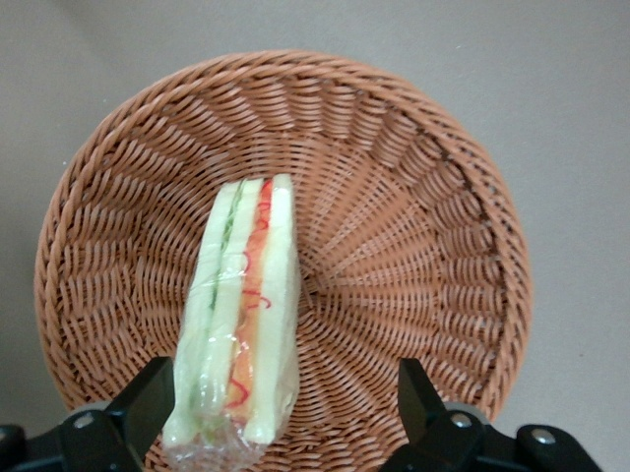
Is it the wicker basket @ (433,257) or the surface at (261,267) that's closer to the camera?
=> the surface at (261,267)
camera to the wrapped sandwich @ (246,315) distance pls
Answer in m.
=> 0.18 m
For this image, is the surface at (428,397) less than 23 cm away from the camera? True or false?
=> true
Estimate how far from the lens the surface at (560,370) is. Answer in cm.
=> 29 cm
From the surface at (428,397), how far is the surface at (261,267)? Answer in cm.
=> 11 cm
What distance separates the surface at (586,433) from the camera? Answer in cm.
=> 29 cm
